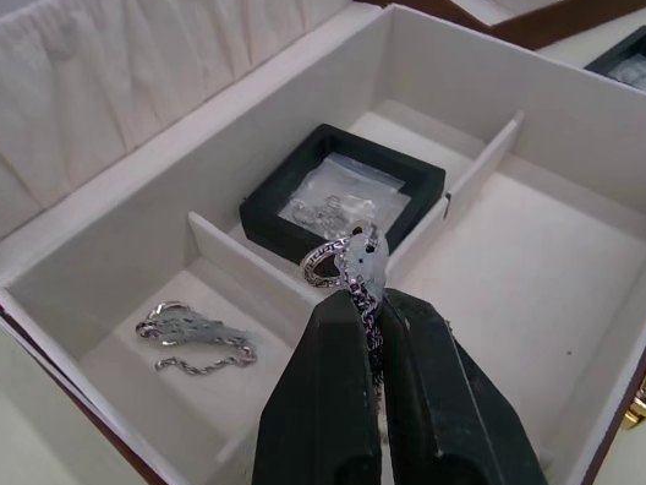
Operator: What distance separates the point at (592, 164) from the point at (74, 342) (mm)? Tell me briefly.
Robot: My estimate is 233 mm.
Operator: what is distance between the point at (213, 238) and the point at (569, 200)
Report lengths in mm. Tell me briefly.
Robot: Straight line: 165 mm.
Operator: Depth estimate for the point at (571, 113), please. Report lengths in mm. Tell me briefly.
Robot: Its depth is about 212 mm.
Operator: depth of the point at (213, 238)
Report lengths in mm. Tell me briefly.
Robot: Depth: 193 mm.
Operator: please estimate depth for the point at (193, 327)
Report lengths in mm. Tell me briefly.
Robot: 190 mm or so.
Operator: Determine whether the point at (74, 342) is positioned at a distance of less than 300 mm from the camera. (yes/no)
Robot: Yes.
Operator: Which one's further back, the point at (354, 255) or the point at (592, 164)? Tell me briefly.
Robot: The point at (592, 164) is more distant.
Operator: Estimate depth: the point at (569, 200). Report lengths in mm. Tell me briefly.
Robot: Close to 228 mm.
